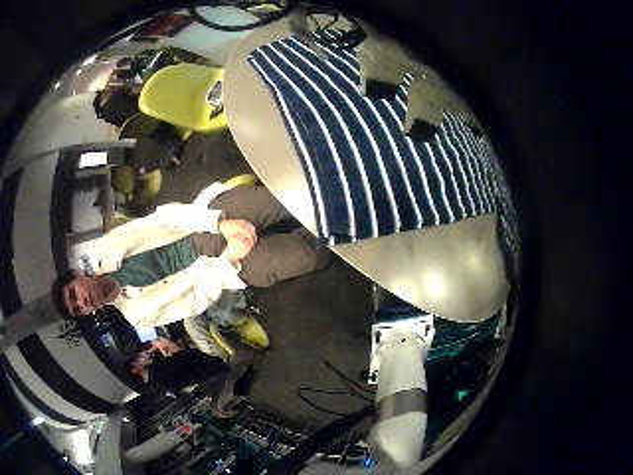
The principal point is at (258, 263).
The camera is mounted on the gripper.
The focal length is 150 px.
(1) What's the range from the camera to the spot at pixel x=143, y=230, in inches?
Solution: Approximately 19.5 in.
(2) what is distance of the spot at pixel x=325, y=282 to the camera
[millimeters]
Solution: 999 mm, roughly.
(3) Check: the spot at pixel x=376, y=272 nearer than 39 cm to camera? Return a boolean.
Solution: true
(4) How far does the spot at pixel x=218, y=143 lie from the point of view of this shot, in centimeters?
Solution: The camera is 116.8 cm from the spot at pixel x=218, y=143.
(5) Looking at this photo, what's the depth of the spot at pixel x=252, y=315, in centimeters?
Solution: The depth is 144.3 cm.
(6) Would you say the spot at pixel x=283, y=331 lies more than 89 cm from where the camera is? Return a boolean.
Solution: true
